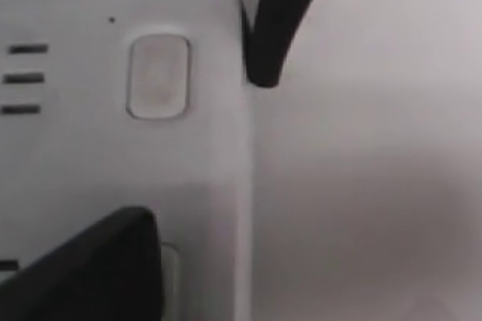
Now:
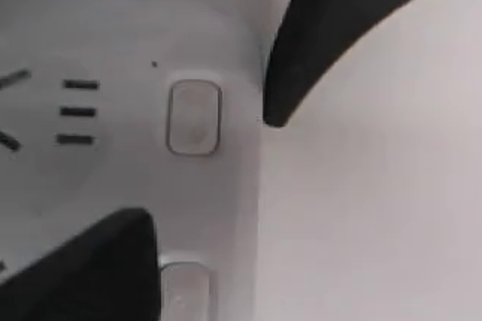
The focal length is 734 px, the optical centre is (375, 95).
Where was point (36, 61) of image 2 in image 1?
out of view
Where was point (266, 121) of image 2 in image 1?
[249, 78]
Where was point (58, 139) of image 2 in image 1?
[1, 110]
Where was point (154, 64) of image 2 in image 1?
[111, 20]
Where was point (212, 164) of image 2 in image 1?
[181, 128]
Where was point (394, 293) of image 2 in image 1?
[427, 280]
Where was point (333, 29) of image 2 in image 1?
out of view
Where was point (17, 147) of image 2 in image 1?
out of view
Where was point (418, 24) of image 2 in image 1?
out of view
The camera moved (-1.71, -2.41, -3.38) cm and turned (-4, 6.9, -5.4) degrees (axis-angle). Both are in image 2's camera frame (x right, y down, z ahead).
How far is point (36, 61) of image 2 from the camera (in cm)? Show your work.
Match in image 1: out of view, so can't triangulate
Depth ≈ 17.1 cm
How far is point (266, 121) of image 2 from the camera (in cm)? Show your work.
Match in image 1: (249, 78)
Lens distortion: small
Without the rotation = (249, 78) rotated by (4, -6.9, 5.4) degrees = (160, 9)
Shift in y = 9 − 121 = -112 px
Pixels from centre = 9 − 95 = -86 px
Depth = (focal length × move down − pixels from centre × move ahead) / shift = (734 × (-2.41) − (-86) × (-3.38)) / (-112) = (-1768.94 − 290.68) / (-112) = -2059.62 / (-112) = 18.4 cm
